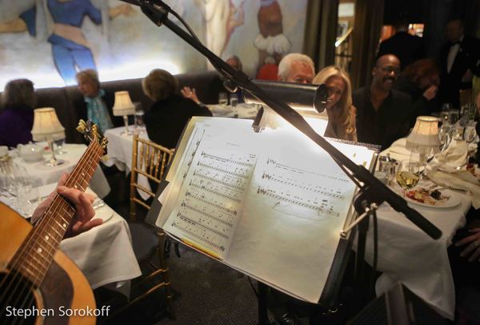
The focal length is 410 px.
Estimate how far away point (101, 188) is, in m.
2.55
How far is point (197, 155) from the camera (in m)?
1.25
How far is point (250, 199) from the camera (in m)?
1.13
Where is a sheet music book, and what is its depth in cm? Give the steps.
Location: (260, 202)
Opposite edges: (174, 162), (338, 237)
Size in the image = sqrt((338 - 174)^2 + (237 - 162)^2) = 180 px
Physical size ≈ 49.1 cm
Distance from the camera = focal length * physical size / size in the image = 410 * 49.1 / 180 = 111.8 cm
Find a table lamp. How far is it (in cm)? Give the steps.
Location: (48, 130)
Opposite edges: (42, 108), (55, 165)
Size in the image = sqrt((55 - 42)^2 + (165 - 108)^2) = 58 px
Physical size ≈ 31.0 cm
Distance from the camera = focal length * physical size / size in the image = 410 * 31.0 / 58 = 219.1 cm
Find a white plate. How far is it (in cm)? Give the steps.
Location: (442, 205)
Opposite edges: (406, 200), (461, 199)
Size in the image = sqrt((461 - 406)^2 + (200 - 199)^2) = 55 px
Physical size ≈ 21.2 cm
Distance from the camera = focal length * physical size / size in the image = 410 * 21.2 / 55 = 158.0 cm
